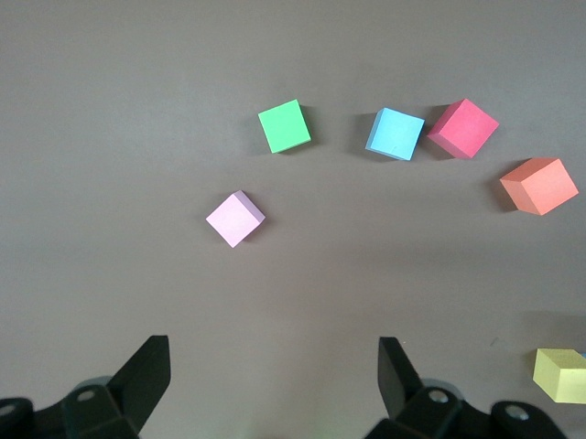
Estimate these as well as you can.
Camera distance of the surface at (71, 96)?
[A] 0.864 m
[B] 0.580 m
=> B
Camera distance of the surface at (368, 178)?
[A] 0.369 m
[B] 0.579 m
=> B
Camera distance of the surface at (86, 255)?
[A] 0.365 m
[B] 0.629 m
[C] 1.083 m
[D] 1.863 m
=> B
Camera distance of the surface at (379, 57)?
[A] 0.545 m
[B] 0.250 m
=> A
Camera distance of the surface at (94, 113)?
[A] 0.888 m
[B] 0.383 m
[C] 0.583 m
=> C
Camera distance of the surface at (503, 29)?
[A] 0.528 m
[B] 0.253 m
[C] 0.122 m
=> A
